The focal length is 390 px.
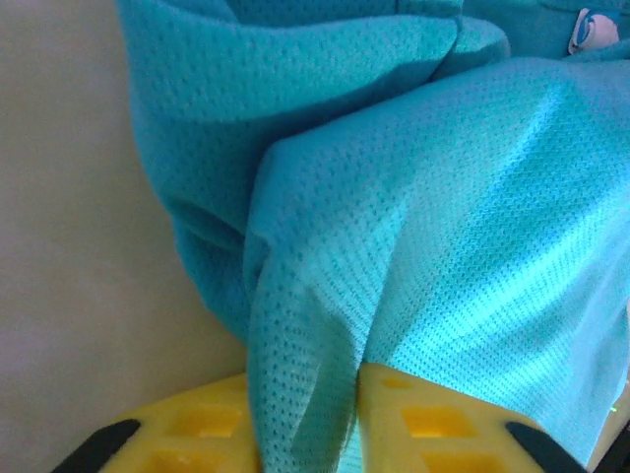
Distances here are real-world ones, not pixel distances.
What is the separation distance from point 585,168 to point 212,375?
0.357ft

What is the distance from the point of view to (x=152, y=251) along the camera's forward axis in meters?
0.064

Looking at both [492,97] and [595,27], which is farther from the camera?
[595,27]

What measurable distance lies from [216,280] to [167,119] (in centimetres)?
2.9

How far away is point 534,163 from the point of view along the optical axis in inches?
3.92

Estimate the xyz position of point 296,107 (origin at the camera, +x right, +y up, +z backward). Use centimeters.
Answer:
(-0.3, 2.2, -6.6)

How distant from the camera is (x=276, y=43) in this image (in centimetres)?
5.8

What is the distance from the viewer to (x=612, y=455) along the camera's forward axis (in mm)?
392

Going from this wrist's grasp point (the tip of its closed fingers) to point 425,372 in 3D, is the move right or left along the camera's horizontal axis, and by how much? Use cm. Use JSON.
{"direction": "right", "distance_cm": 2.9}

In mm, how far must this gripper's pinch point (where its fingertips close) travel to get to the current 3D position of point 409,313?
25

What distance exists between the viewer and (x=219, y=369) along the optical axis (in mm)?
79

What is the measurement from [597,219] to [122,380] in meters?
0.130

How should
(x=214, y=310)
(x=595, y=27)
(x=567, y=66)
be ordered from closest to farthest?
(x=214, y=310), (x=567, y=66), (x=595, y=27)

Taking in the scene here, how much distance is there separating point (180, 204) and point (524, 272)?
9.5cm

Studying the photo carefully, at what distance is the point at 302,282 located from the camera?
66mm

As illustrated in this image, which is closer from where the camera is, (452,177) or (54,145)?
(54,145)

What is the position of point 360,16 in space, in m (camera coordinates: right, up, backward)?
(0.009, 0.041, -0.072)

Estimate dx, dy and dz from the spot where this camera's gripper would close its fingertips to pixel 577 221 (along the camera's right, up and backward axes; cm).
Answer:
(7.4, 3.4, -1.5)

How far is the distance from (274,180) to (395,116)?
0.090ft

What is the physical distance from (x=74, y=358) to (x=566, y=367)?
162 mm

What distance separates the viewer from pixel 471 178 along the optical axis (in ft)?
0.298

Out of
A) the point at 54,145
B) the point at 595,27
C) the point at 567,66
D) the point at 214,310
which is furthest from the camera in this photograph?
the point at 595,27

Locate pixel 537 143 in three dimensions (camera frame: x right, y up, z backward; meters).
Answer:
(0.057, 0.024, -0.098)

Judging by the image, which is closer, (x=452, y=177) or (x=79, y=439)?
(x=79, y=439)

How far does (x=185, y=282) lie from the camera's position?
69 millimetres

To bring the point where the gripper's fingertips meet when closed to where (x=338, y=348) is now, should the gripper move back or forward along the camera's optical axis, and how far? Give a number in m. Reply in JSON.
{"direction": "back", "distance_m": 0.019}

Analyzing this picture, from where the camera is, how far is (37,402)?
6.0 cm
